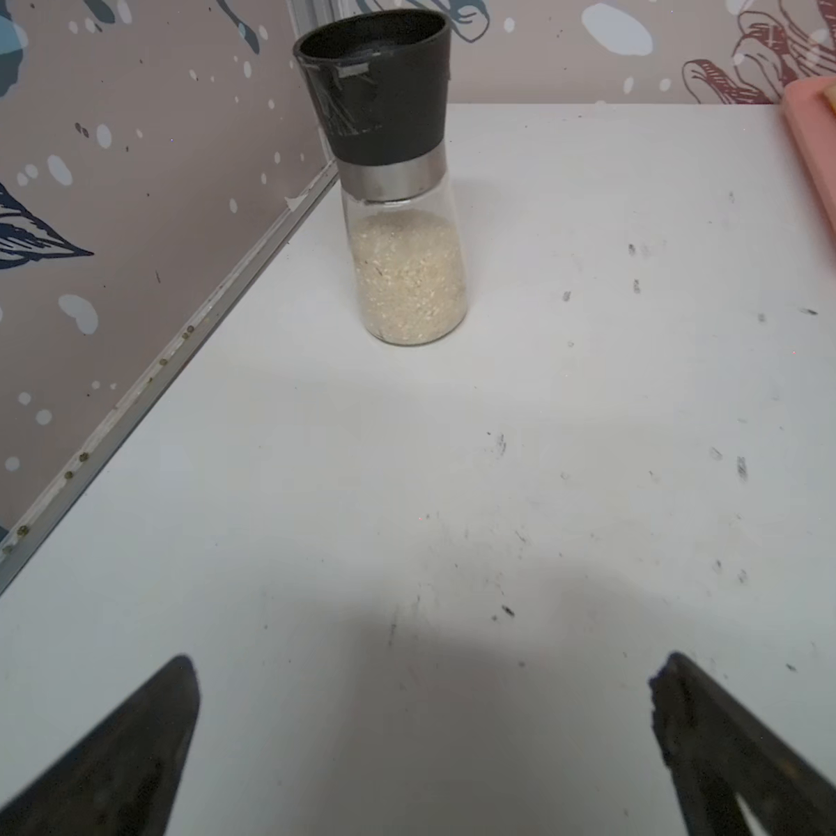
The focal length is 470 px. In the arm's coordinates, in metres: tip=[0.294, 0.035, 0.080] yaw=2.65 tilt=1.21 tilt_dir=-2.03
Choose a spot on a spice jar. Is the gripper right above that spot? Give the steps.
Spice jar: pixel (374, 62)
Where the gripper would land: (445, 742)
Gap right in the image ≈ -0.012 m
Gap up in the image ≈ 0.167 m
Image right, in the arm's axes = (cos(yaw), sin(yaw)) = (cos(2.65), sin(2.65)) = (-0.882, 0.472)
Image up, in the arm's axes = (-sin(yaw), cos(yaw)) = (-0.472, -0.882)
Move = gap right * image right + gap up * image up = -0.012 * (-0.882, 0.472) + 0.167 * (-0.472, -0.882) = (-0.068, -0.153) m
New position = tip + move = (0.294, 0.035) + (-0.068, -0.153) = (0.226, -0.118) m
Distance to move = sqrt((-0.068)^2 + (-0.153)^2) = 0.167 m
Lined up (within 0.02 m)? 0.167 >= 0.02, so no
